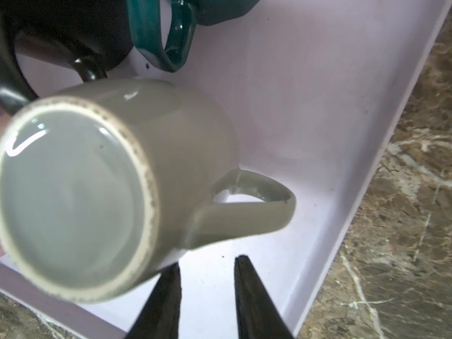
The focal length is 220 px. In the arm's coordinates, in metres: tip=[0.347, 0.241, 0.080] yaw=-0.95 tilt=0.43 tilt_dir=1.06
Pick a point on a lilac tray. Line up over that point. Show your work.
Lilac tray: at (309, 68)
Going straight down, the gripper lands at: (223, 211)
Error right in the image ≈ 0.054 m
Error up in the image ≈ 0.091 m
Image right, in the arm's axes = (cos(yaw), sin(yaw)) = (cos(-0.95), sin(-0.95)) = (0.582, -0.813)
Image up, in the arm's axes = (-sin(yaw), cos(yaw)) = (0.813, 0.582)
Move = error right · image right + error up · image up = 0.054 · (0.582, -0.813) + 0.091 · (0.813, 0.582) = (0.105, 0.009) m
Goal = tip + move = (0.347, 0.241) + (0.105, 0.009) = (0.452, 0.250) m
Length of the move = √(0.105² + 0.009²) = 0.105 m
Lined up to begin with (within 0.02 m)? 0.105 ≥ 0.02, so no
